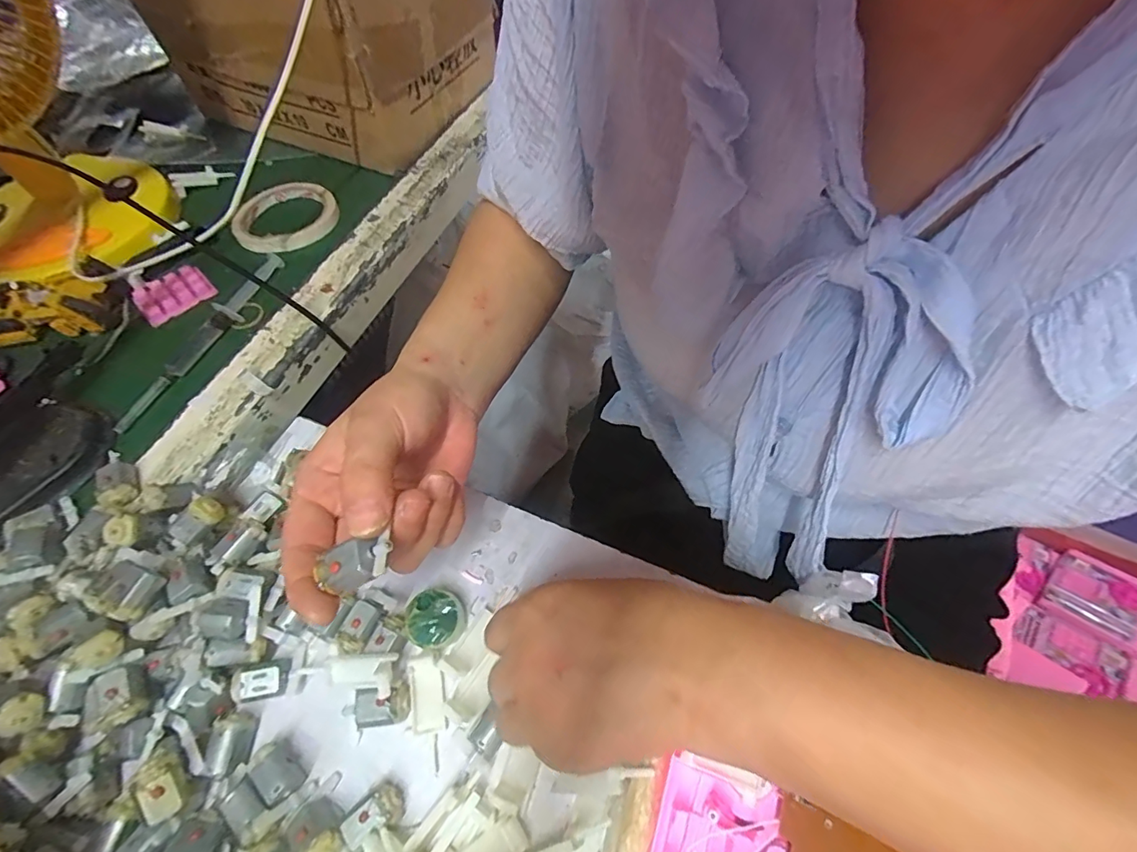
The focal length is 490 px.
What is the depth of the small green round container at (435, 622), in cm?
29.3
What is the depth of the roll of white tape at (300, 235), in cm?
49.0
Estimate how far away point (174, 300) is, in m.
0.435
